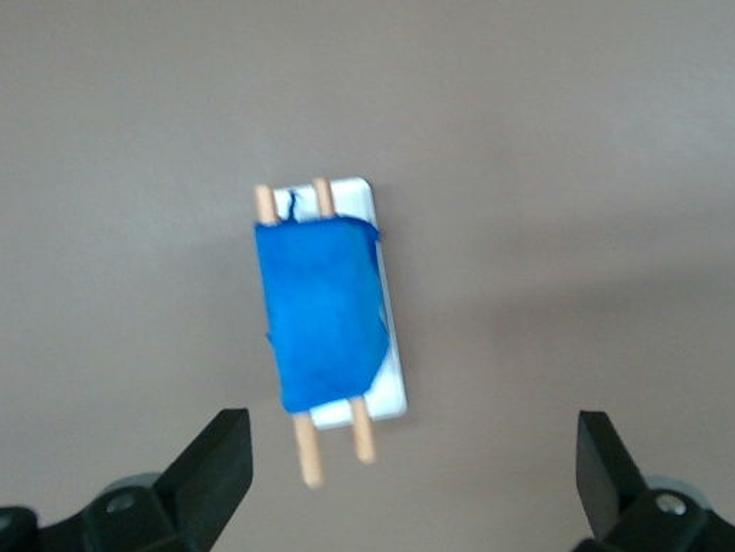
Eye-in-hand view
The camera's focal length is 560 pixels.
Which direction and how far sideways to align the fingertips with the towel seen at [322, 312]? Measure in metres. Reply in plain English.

Measured sideways from the fingers, the position of the towel seen at [322, 312] is 0.091 metres left.

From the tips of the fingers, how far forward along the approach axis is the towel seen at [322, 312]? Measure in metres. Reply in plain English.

The forward offset of the towel seen at [322, 312] from the gripper's fingertips along the gripper's pointing direction is 0.277 metres.

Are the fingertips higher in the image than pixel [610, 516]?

Yes.

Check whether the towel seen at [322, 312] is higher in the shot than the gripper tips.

Yes.

